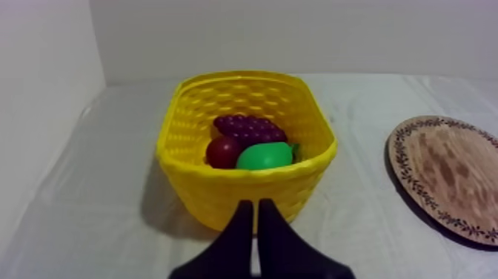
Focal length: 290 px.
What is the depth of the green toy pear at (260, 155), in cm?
37.6
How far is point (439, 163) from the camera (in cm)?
39.9
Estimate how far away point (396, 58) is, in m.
0.687
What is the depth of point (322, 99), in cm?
59.2
